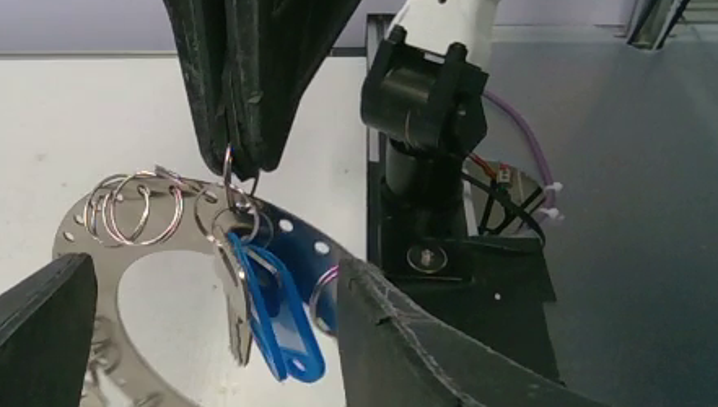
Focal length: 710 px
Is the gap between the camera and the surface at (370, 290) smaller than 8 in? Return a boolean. true
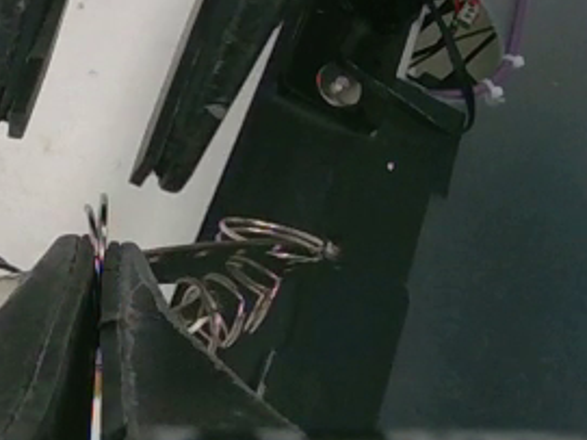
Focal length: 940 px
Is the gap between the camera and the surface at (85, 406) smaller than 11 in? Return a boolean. true
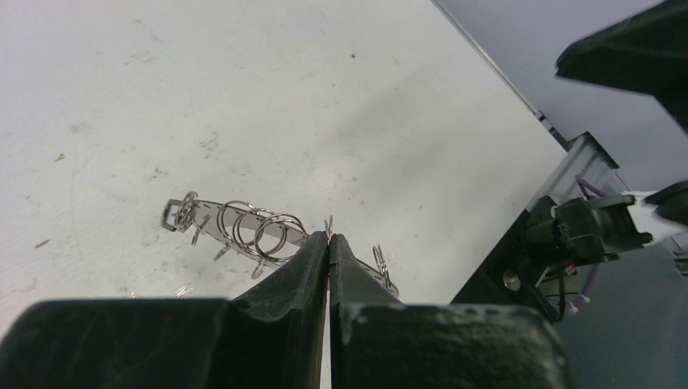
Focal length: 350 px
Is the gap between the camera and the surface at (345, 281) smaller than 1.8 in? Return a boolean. false
